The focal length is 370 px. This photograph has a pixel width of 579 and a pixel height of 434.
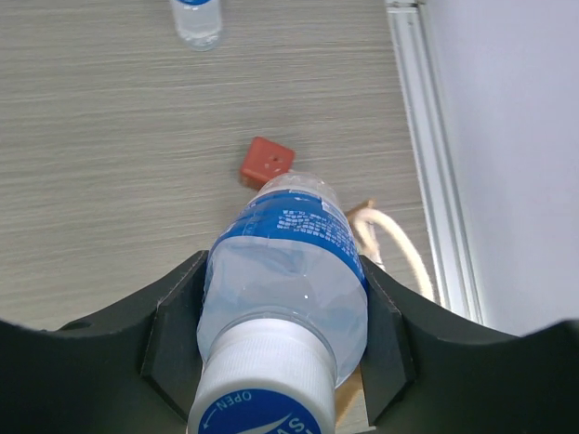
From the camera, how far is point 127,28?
52.2 centimetres

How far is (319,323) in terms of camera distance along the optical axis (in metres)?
0.10

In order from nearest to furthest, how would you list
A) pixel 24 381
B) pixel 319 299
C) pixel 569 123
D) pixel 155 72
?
pixel 24 381 → pixel 319 299 → pixel 569 123 → pixel 155 72

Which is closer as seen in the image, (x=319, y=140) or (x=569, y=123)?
(x=569, y=123)

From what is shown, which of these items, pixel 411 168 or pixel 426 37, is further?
pixel 426 37

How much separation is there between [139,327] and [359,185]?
48.6 cm

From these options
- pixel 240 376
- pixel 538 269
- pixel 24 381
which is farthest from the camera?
pixel 538 269

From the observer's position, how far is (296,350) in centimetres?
7.9

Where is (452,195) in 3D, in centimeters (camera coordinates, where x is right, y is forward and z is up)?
(25.9, 57.6, 3.4)

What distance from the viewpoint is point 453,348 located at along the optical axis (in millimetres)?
55

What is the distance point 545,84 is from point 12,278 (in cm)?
69.1

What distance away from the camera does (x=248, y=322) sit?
8.6 cm

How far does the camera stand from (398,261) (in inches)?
20.65

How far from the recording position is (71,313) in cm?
45.1

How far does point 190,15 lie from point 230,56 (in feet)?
0.30

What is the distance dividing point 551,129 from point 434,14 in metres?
0.31

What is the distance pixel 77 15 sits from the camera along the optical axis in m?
0.51

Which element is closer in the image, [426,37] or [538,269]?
[538,269]

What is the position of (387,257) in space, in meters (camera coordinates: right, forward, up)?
(0.140, 0.523, -0.059)

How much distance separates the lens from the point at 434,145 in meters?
0.58

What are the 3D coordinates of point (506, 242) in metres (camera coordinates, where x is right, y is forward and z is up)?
(0.313, 0.520, -0.036)

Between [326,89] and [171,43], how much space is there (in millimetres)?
238

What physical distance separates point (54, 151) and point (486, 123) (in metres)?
0.61
